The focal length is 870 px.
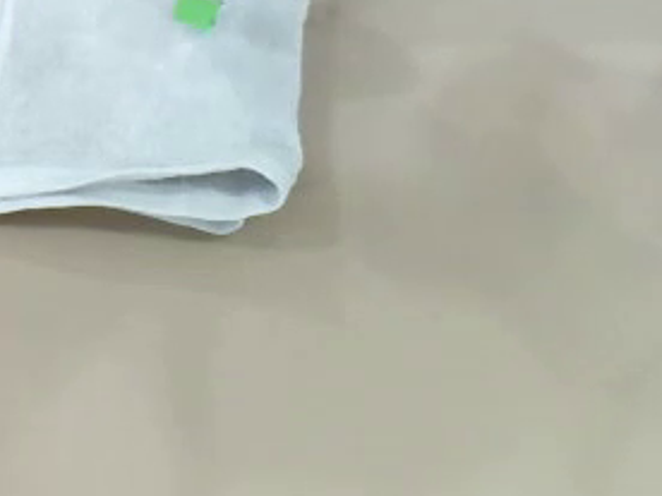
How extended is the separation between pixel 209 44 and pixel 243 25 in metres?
0.03

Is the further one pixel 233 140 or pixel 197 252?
pixel 233 140

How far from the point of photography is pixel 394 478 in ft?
1.33

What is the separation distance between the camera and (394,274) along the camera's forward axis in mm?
458

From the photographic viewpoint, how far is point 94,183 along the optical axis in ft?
1.45

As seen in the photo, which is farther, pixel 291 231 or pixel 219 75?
pixel 219 75

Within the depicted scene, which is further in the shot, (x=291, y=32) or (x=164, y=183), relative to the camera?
(x=291, y=32)

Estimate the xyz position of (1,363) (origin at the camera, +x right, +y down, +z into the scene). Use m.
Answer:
(-0.157, 0.053, 0.392)

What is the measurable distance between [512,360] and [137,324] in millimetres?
194

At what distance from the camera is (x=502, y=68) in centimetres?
54.6

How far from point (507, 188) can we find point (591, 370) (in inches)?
4.55

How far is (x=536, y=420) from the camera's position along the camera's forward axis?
0.43m

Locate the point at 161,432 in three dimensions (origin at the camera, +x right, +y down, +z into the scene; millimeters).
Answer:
(-78, 86, 393)

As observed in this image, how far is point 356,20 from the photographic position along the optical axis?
54.1cm

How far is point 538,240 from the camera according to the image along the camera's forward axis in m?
0.49

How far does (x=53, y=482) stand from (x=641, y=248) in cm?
35.7

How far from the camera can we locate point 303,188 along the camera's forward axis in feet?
1.55

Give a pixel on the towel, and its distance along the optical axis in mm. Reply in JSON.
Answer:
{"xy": [130, 101], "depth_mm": 477}
